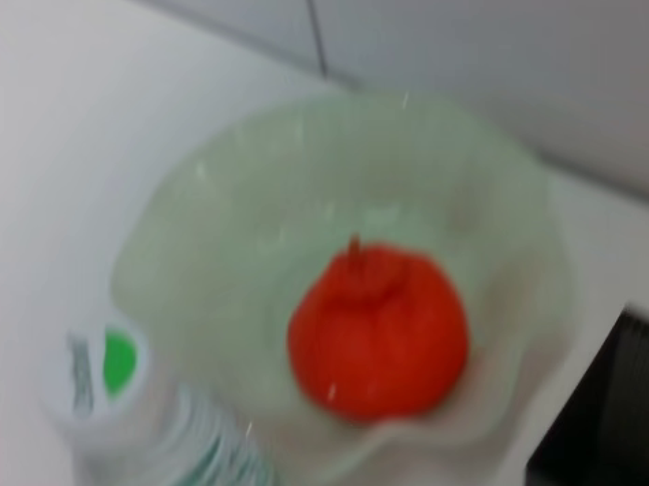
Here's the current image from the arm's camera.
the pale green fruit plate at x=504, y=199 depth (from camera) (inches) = 16.3
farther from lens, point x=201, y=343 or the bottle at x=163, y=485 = point x=201, y=343
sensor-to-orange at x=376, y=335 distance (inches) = 14.4
